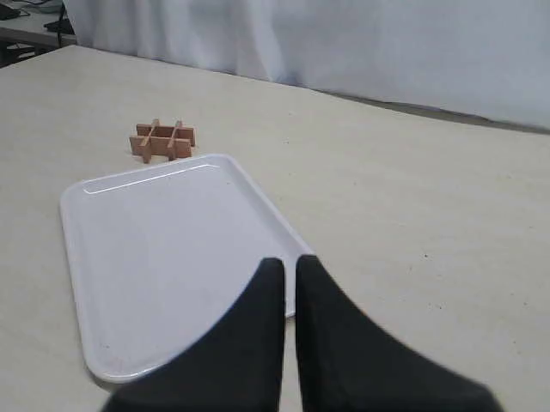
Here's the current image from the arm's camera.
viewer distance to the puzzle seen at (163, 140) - 532 millimeters.
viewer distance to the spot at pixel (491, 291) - 365 millimeters.
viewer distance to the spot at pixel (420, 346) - 317 millimeters.
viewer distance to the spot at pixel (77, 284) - 351 millimeters.
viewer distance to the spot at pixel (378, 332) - 76 millimeters.
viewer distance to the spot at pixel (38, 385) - 283 millimeters.
